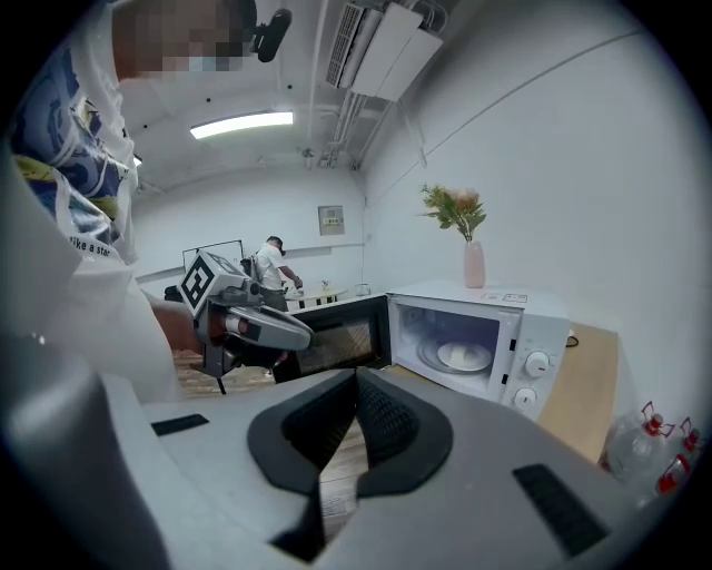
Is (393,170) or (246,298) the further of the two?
(393,170)

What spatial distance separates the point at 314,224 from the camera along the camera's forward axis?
2786mm

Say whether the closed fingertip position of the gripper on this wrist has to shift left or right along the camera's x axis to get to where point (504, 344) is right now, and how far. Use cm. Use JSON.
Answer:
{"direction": "right", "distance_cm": 28.1}

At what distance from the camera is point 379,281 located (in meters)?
2.796

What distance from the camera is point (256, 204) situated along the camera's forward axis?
2.448 metres

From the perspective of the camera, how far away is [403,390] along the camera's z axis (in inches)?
3.04

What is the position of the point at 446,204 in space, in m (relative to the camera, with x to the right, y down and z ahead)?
(0.239, -0.211, 0.398)

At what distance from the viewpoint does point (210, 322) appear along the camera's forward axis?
0.504 ft

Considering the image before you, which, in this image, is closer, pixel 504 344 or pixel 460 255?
pixel 504 344

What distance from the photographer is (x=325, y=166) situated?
8.912 feet

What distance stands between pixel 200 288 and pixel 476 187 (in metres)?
1.509

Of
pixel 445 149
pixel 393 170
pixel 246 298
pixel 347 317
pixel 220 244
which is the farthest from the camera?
pixel 220 244

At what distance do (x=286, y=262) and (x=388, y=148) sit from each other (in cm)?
233.8

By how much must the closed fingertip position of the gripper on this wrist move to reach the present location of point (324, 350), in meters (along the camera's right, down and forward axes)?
(-0.080, 0.122, 0.311)

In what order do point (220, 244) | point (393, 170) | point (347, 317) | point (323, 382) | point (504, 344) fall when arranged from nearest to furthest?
point (323, 382) < point (504, 344) < point (347, 317) < point (393, 170) < point (220, 244)

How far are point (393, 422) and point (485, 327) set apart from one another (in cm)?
56.4

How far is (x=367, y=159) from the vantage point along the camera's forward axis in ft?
8.268

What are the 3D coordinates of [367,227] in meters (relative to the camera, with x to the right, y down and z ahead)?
(0.186, -1.006, 2.974)

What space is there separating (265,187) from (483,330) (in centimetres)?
334.2

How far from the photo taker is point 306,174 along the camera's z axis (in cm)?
264.9

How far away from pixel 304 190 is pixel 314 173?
0.404 metres

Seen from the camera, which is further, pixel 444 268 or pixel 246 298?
pixel 444 268

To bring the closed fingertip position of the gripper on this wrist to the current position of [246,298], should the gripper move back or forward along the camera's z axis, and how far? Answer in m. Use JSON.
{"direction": "forward", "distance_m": 0.089}

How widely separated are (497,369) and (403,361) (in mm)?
272

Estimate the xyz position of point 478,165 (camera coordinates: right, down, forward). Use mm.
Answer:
(870, -843, 904)

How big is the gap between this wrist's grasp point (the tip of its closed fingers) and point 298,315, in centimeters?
30.1

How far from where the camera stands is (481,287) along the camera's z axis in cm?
38.5
